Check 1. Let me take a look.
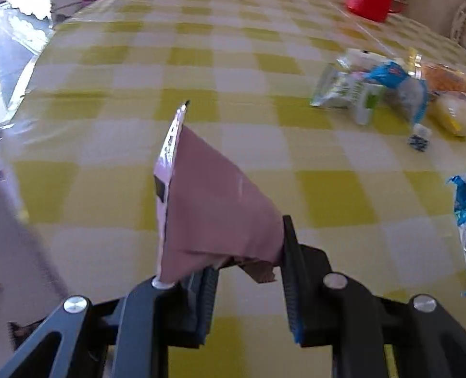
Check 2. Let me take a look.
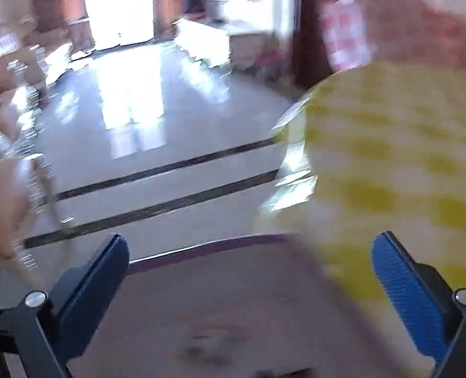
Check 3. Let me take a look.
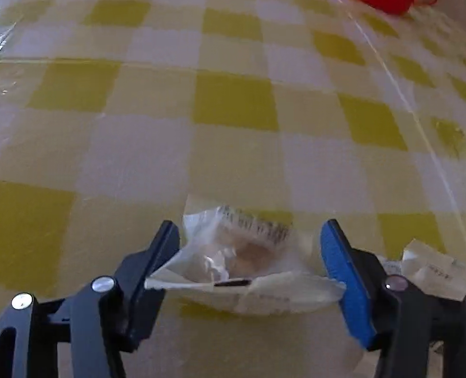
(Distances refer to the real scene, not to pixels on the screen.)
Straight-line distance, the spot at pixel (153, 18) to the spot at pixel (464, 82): 44.9 centimeters.
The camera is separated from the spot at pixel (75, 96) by 16.8 centimeters.
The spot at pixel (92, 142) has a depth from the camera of 15.4 centimeters.
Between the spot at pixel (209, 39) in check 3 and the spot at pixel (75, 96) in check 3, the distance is 12.6 centimeters.
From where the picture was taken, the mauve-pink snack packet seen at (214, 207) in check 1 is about 8.3 centimeters away.
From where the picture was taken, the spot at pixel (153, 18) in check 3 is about 23.4 centimeters away.
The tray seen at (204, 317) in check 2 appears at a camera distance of 32.5 centimeters.
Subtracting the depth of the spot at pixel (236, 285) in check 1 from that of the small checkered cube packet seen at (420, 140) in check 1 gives 10.9 centimeters.
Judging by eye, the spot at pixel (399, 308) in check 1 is 6.8 centimeters from the camera.
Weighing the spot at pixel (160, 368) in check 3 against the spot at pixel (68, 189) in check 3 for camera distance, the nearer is the spot at pixel (160, 368) in check 3.
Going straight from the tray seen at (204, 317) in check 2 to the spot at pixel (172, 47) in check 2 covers 471.3 centimeters.
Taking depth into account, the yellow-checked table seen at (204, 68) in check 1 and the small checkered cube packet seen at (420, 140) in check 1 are 26.3 centimeters apart.
